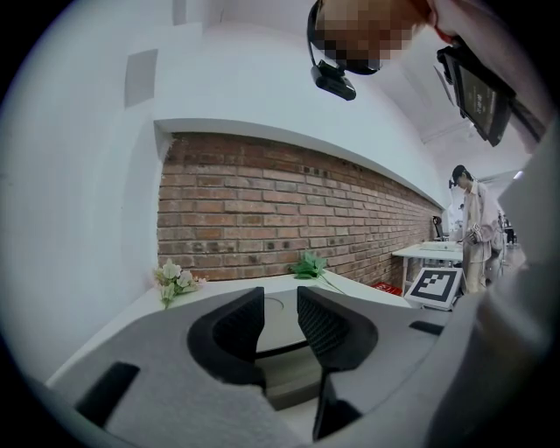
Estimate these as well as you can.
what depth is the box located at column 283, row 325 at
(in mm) 205 mm
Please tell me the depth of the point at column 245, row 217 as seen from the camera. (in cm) 57.9 cm
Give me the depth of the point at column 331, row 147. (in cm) 64.8 cm
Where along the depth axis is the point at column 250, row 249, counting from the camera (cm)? 57.5 cm
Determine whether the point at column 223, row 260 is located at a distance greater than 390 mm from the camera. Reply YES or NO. YES
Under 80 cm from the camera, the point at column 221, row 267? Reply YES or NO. YES
